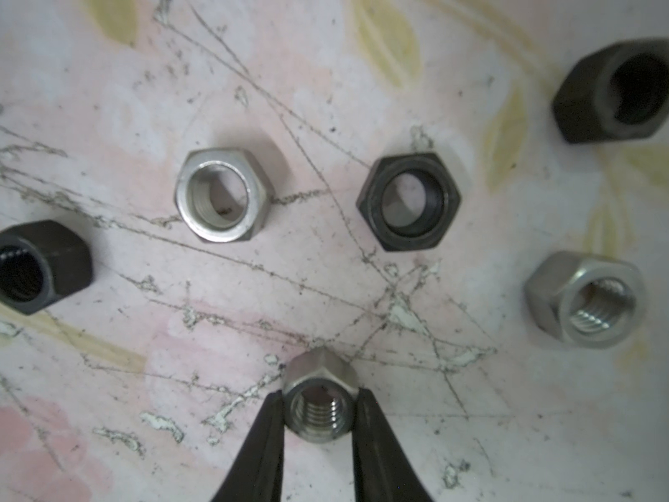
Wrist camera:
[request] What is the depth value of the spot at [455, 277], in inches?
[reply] 3.6 inches
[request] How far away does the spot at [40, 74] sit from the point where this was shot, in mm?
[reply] 76 millimetres
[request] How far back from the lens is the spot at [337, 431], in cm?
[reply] 8.7 centimetres
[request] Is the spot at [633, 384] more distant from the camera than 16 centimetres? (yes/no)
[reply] no
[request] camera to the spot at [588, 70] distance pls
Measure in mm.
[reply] 74 millimetres
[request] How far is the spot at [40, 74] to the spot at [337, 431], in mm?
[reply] 134 millimetres
